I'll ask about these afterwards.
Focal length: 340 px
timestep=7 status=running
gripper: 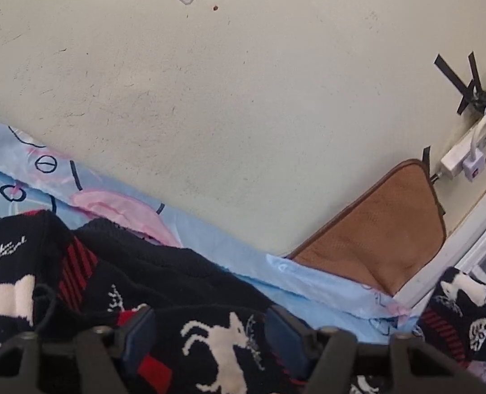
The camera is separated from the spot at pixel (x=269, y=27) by 31.2 cm.
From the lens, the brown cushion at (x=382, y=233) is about 52.8 cm away.
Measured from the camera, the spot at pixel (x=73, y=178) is 28.7 cm away.
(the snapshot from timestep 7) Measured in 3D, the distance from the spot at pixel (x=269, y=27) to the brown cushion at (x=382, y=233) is 37.7 cm.
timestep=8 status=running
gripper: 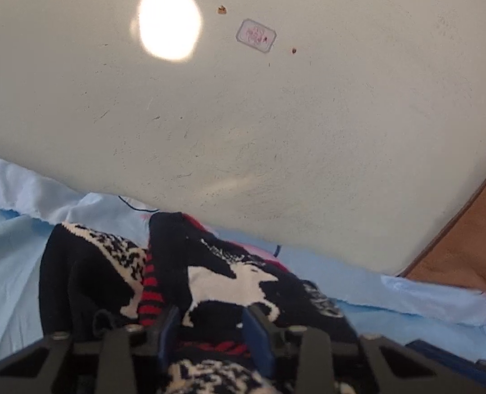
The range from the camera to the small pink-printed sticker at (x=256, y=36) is 28.5 cm.
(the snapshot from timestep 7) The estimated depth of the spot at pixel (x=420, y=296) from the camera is 70.8 cm.
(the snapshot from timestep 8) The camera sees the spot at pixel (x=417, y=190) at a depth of 39.5 cm.
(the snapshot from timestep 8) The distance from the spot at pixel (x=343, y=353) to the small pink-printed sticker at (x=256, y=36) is 27.8 cm.
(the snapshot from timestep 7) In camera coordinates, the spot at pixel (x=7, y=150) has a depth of 24.2 cm.
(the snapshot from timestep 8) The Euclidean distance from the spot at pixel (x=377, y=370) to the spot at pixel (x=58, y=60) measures 33.1 cm.
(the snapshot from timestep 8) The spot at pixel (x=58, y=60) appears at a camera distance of 26.4 cm.
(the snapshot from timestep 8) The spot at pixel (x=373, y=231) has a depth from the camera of 41.7 cm.
